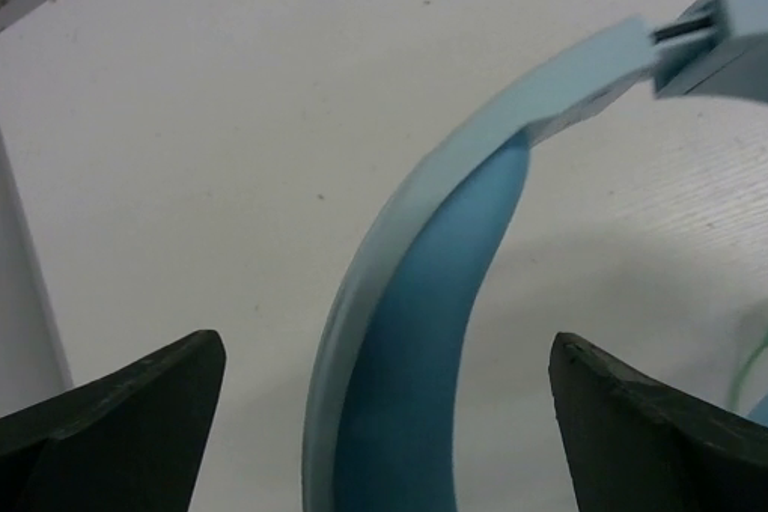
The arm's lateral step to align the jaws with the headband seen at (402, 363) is 0.005 meters to the right.
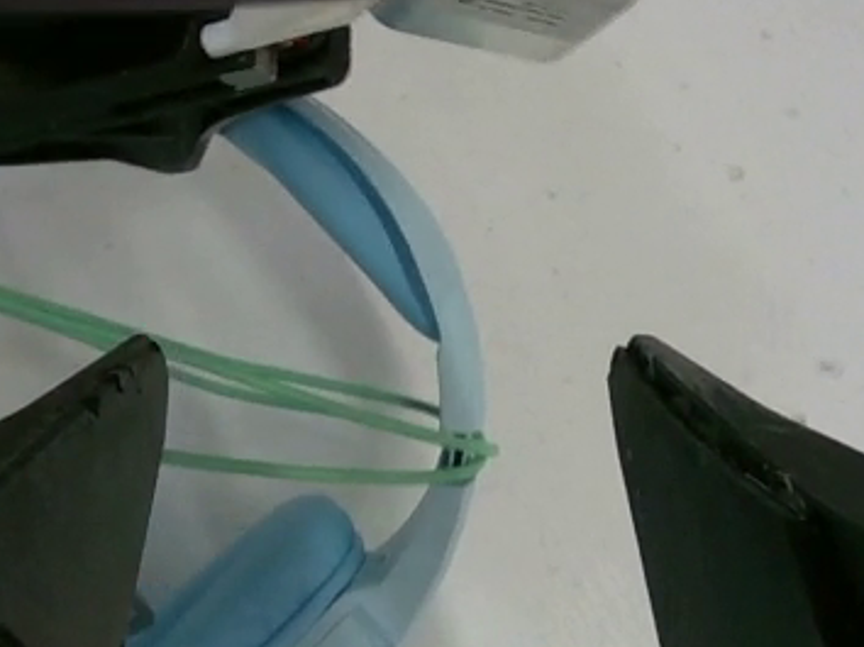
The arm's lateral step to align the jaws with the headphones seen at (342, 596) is 0.012 meters to the left.
